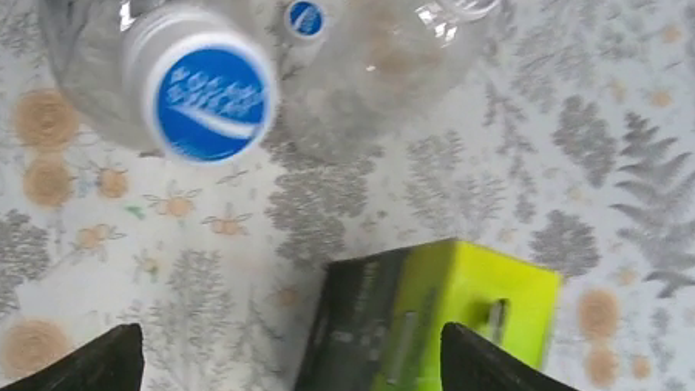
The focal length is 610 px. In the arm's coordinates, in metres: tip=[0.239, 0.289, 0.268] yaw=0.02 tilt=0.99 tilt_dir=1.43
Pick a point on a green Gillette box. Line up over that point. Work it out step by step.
Green Gillette box: pixel (368, 376)
Where the gripper would land: (202, 328)
Offset right in the picture: about 0.070 m
Offset up in the picture: about -0.021 m
Picture right, in the arm's axes = (cos(yaw), sin(yaw)) = (cos(0.02), sin(0.02)) = (1.000, 0.020)
Picture up, in the arm's axes = (-sin(yaw), cos(yaw)) = (-0.020, 1.000)
Move = offset right * picture right + offset up * picture up = 0.070 * (1.000, 0.020) + (-0.021) * (-0.020, 1.000) = (0.070, -0.020) m
Goal = tip + move = (0.239, 0.289) + (0.070, -0.020) = (0.309, 0.269) m
Length of the move = sqrt(0.070^2 + (-0.020)^2) = 0.073 m
Lined up before moving (within 0.02 m)? 0.073 >= 0.02, so no
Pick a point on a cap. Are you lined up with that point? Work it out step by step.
Cap: pixel (200, 82)
Where the gripper would land: (202, 328)
Offset right in the picture: about -0.025 m
Offset up in the picture: about 0.053 m
Picture right, in the arm's axes = (cos(yaw), sin(yaw)) = (cos(0.02), sin(0.02)) = (1.000, 0.020)
Picture up, in the arm's axes = (-sin(yaw), cos(yaw)) = (-0.020, 1.000)
Move = offset right * picture right + offset up * picture up = -0.025 * (1.000, 0.020) + 0.053 * (-0.020, 1.000) = (-0.026, 0.052) m
Goal = tip + move = (0.239, 0.289) + (-0.026, 0.052) = (0.213, 0.341) m
Length of the move = sqrt((-0.026)^2 + 0.052^2) = 0.058 m
Lined up (within 0.02 m)? 0.058 >= 0.02, so no
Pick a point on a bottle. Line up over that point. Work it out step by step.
Bottle: pixel (410, 36)
Where the gripper would land: (202, 328)
Offset right in the picture: about 0.073 m
Offset up in the picture: about 0.128 m
Picture right, in the arm's axes = (cos(yaw), sin(yaw)) = (cos(0.02), sin(0.02)) = (1.000, 0.020)
Picture up, in the arm's axes = (-sin(yaw), cos(yaw)) = (-0.020, 1.000)
Move = offset right * picture right + offset up * picture up = 0.073 * (1.000, 0.020) + 0.128 * (-0.020, 1.000) = (0.070, 0.129) m
Goal = tip + move = (0.239, 0.289) + (0.070, 0.129) = (0.309, 0.418) m
Length of the move = sqrt(0.070^2 + 0.129^2) = 0.147 m
Lined up before moving (within 0.02 m)? 0.147 >= 0.02, so no
